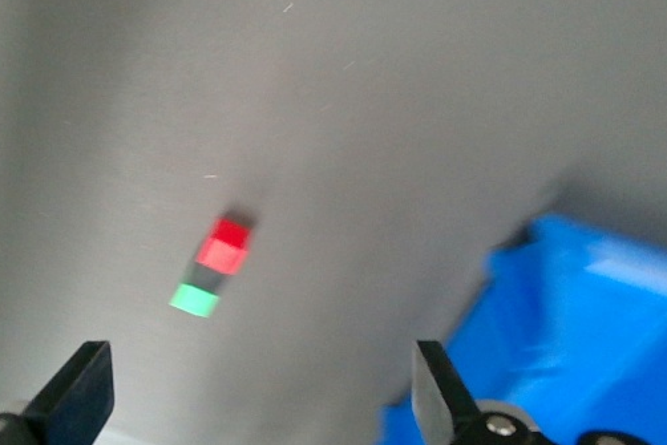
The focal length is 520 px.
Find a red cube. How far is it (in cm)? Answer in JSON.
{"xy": [222, 253], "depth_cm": 49.9}
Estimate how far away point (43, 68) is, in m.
0.45
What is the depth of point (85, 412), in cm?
13.1
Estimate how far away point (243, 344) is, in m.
0.61
